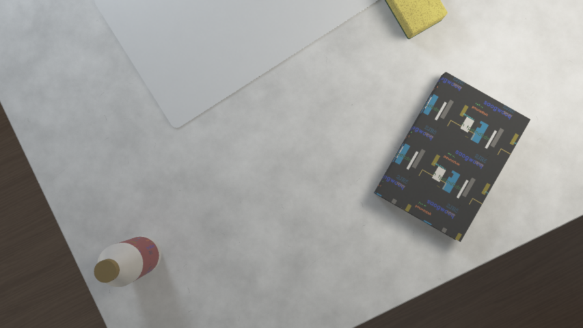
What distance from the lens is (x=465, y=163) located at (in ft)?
2.767

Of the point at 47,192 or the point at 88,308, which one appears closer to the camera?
the point at 47,192

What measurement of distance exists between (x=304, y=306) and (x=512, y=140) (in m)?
0.418

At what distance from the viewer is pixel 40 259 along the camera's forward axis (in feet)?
5.270

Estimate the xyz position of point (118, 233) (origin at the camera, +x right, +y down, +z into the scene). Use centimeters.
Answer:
(-28.2, 11.4, 88.4)

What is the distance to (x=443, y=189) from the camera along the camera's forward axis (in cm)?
84.3

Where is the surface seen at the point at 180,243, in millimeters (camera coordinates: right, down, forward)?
(-180, 128, 881)

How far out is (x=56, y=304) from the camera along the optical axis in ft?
5.253

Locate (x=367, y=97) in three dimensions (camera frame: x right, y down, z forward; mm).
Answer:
(123, -108, 880)

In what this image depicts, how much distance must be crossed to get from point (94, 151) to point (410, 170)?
513 mm

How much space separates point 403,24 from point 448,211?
302mm

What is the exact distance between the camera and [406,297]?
2.848 feet

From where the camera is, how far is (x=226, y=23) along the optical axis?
888 mm

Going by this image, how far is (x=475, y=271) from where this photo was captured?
1.569 m

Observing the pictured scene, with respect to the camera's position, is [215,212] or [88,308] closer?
[215,212]

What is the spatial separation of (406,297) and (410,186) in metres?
0.180

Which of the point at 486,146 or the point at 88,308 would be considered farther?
the point at 88,308

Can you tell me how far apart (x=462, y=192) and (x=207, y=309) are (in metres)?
0.445

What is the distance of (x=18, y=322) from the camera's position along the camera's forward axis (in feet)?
5.258

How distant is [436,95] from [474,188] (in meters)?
0.156

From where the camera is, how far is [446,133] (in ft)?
2.774
